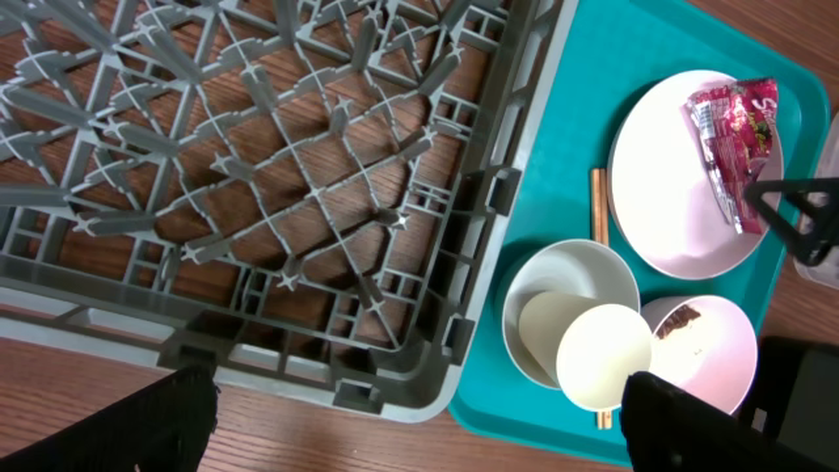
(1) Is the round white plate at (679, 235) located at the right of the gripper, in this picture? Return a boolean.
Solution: True
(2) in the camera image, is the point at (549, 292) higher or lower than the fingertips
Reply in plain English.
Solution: The point at (549, 292) is higher in the camera image.
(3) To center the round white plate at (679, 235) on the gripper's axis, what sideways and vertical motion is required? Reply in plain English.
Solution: In the tool frame, pointing the fingers straight at the round white plate at (679, 235) calls for a shift of 24.3 cm right and 10.1 cm down.
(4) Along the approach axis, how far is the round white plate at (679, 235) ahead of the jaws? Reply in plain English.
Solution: In the gripper's forward direction, the gap from the tips to the round white plate at (679, 235) measures 28.7 cm.
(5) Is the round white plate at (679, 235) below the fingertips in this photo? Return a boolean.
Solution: False.
